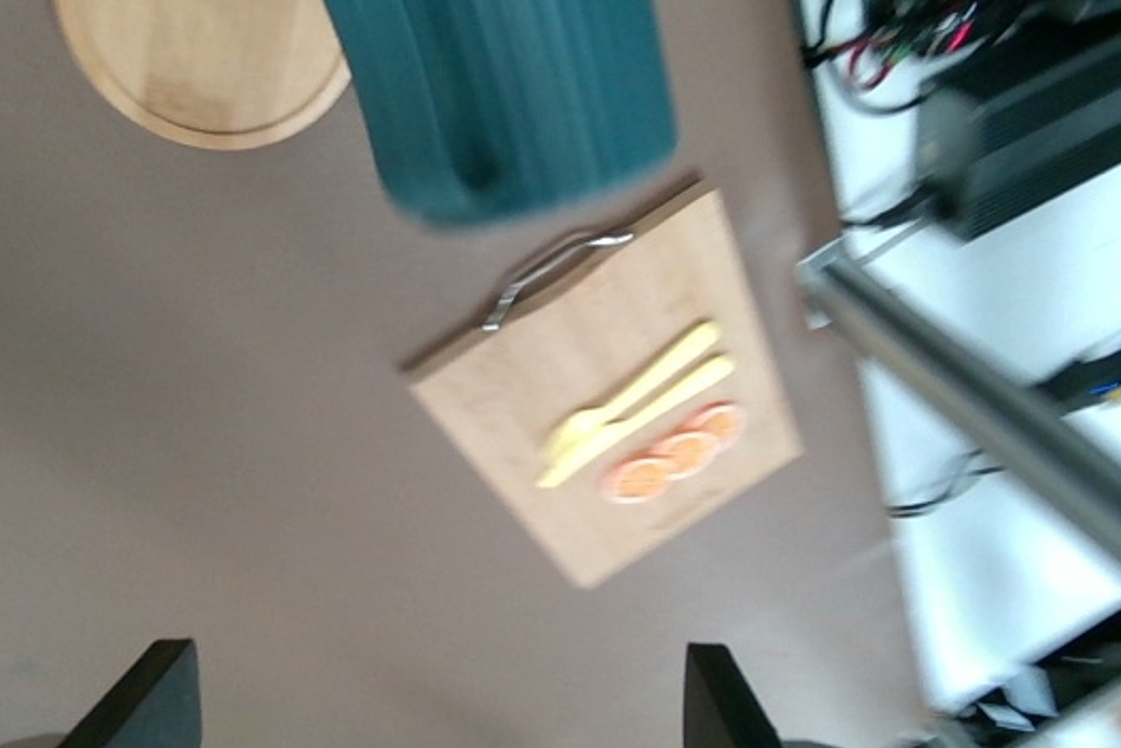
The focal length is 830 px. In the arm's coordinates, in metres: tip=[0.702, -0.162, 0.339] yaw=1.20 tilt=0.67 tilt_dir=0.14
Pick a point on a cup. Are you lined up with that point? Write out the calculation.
Cup: at (487, 30)
Where the gripper would land, going straight down: (229, 125)
Gap right in the image ≈ 0.043 m
Gap up in the image ≈ 0.102 m
Image right, in the arm's axes = (cos(yaw), sin(yaw)) = (cos(1.20), sin(1.20)) = (0.362, 0.932)
Image up, in the arm's axes = (-sin(yaw), cos(yaw)) = (-0.932, 0.362)
Move = gap right × image right + gap up × image up = 0.043 × (0.362, 0.932) + 0.102 × (-0.932, 0.362) = (-0.079, 0.077) m
New position = tip + move = (0.702, -0.162) + (-0.079, 0.077) = (0.623, -0.085) m
Distance to move = √((-0.079)² + 0.077²) = 0.110 m
Lined up (within 0.02 m)? 0.110 ≥ 0.02, so no
